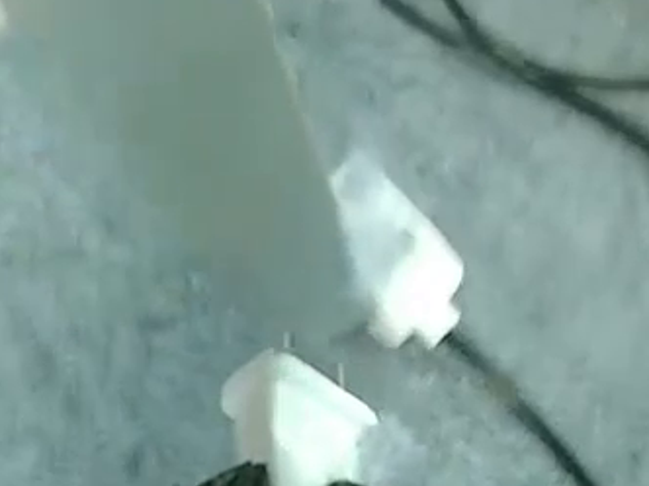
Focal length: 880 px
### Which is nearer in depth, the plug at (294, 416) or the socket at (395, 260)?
plug

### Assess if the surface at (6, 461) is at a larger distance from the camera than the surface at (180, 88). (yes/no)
Yes.

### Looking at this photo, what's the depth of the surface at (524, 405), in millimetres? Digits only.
252

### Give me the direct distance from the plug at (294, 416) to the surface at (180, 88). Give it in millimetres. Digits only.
62

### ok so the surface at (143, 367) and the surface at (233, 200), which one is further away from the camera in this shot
surface at (143, 367)

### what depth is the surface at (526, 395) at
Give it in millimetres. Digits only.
254

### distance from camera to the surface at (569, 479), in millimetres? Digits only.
244

